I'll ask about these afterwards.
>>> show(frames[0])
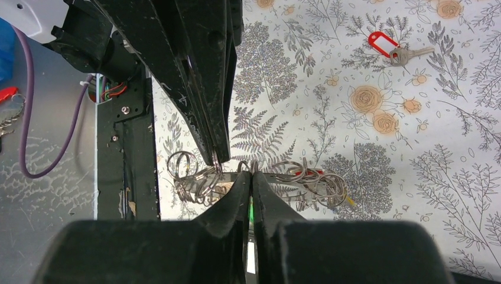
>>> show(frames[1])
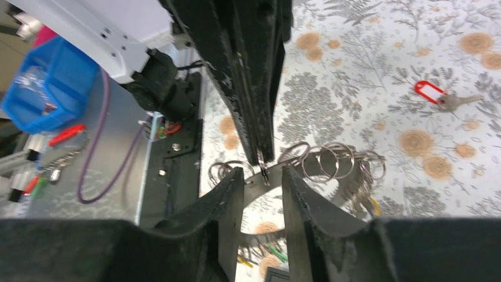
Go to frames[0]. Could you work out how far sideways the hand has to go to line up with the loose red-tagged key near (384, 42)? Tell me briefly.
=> 183 millimeters right.
